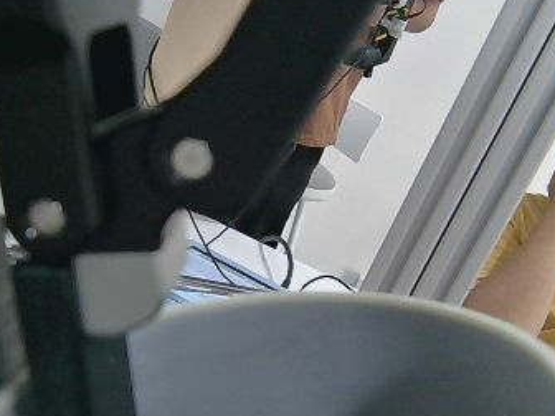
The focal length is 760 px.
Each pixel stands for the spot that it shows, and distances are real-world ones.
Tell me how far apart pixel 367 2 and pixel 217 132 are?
0.072 ft

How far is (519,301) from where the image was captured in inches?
45.84

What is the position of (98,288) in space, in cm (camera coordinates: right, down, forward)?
(-2.4, 1.1, 9.9)

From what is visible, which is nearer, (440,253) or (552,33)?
(552,33)

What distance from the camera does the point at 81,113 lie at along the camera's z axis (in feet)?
0.30

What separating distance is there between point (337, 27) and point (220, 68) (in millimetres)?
14

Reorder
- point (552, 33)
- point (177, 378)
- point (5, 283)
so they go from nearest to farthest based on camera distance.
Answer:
point (5, 283)
point (177, 378)
point (552, 33)

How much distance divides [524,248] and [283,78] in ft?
3.89

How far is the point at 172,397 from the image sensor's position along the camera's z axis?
0.479 feet

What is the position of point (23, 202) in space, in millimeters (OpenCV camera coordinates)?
(-32, -1, 94)

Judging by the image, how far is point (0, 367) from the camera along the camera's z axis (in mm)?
111

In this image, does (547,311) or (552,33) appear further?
(547,311)

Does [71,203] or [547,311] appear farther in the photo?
[547,311]

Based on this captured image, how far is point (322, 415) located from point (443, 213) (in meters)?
0.34

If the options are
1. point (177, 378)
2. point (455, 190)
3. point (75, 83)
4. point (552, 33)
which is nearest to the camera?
point (75, 83)

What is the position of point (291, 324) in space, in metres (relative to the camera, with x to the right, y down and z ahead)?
(0.003, 0.023, 0.151)

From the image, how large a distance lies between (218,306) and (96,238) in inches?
2.16

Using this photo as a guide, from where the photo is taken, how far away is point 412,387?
14.5cm

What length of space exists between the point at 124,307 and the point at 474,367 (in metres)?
0.07

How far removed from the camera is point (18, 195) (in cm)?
9.4

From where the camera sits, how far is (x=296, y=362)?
152 mm

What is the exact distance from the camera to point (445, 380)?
0.462ft

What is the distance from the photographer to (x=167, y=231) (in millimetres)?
97
